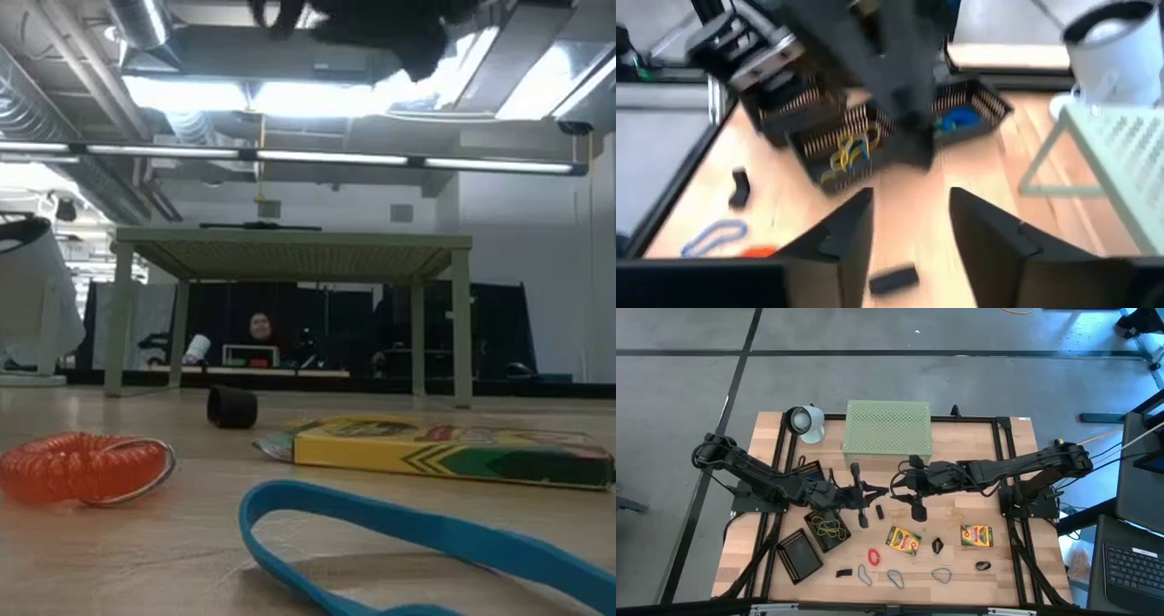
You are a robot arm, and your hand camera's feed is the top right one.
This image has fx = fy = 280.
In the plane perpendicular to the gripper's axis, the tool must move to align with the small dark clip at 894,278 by 0.2 inches left and 7.0 inches down.
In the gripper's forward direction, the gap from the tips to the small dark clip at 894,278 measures 5.5 inches.
